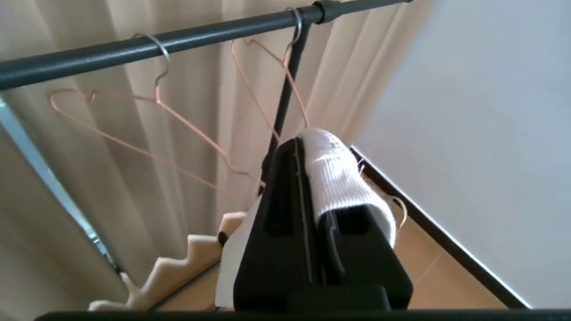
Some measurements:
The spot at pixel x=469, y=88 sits one hundred twenty centimetres from the camera.
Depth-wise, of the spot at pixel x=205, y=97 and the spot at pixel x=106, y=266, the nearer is the spot at pixel x=205, y=97.
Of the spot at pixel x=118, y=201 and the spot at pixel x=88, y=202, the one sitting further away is the spot at pixel x=118, y=201.
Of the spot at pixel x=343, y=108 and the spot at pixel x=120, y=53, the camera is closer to the spot at pixel x=120, y=53.
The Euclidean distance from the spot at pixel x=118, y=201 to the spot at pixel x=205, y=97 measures thirty-eight centimetres.
